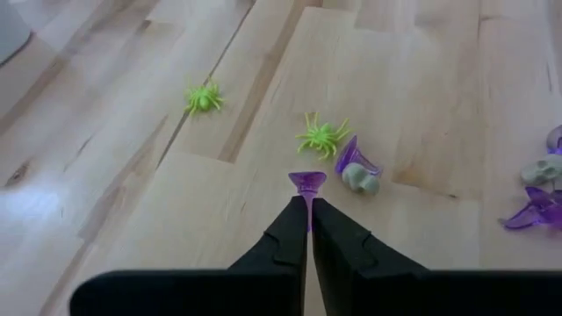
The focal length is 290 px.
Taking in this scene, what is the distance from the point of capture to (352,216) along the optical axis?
0.472 feet

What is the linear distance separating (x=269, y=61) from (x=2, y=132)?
0.188 metres

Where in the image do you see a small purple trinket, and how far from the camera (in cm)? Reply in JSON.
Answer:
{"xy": [306, 183], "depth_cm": 10.9}

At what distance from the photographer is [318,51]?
0.675 ft

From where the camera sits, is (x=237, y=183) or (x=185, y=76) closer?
(x=237, y=183)

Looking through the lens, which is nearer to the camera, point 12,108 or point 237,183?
point 237,183

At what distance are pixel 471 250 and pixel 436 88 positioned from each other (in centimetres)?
10.2

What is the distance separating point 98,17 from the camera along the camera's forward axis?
0.249m

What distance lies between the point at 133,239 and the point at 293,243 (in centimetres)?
11.4

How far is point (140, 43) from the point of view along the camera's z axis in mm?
226

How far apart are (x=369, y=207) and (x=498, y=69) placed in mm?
134

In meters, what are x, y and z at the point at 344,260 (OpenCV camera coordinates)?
(0.014, 0.023, 0.065)

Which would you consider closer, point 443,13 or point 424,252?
point 424,252

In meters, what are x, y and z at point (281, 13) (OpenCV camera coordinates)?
(-0.002, -0.120, 0.231)

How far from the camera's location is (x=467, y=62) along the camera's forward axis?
0.621 feet

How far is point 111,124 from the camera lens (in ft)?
0.612

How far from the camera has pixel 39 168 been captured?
0.570 feet

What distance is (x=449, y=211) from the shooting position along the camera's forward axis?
0.465 ft
